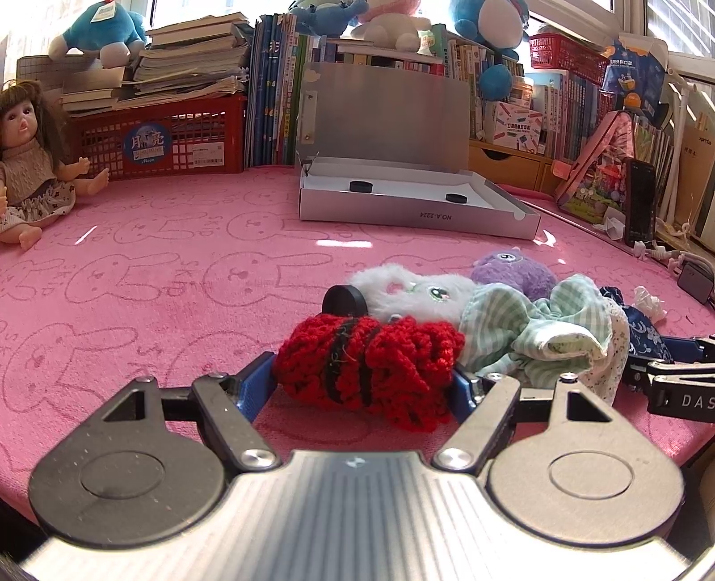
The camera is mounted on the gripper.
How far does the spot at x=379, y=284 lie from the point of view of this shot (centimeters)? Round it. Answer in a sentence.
The range from the camera to the spot at x=379, y=284 is 19 cm.
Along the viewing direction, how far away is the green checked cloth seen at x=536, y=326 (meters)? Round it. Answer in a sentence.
Relative to the camera, the green checked cloth seen at x=536, y=326 sits at a depth of 0.14 m.
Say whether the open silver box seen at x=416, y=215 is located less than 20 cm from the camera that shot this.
No
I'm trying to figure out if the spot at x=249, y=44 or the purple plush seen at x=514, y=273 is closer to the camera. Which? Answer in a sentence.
In this photo, of the spot at x=249, y=44 and the purple plush seen at x=514, y=273, the one closer to the camera is the purple plush seen at x=514, y=273.
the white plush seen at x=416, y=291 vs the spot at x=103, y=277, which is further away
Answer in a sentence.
Between the white plush seen at x=416, y=291 and the spot at x=103, y=277, the more distant from the lens is the spot at x=103, y=277.
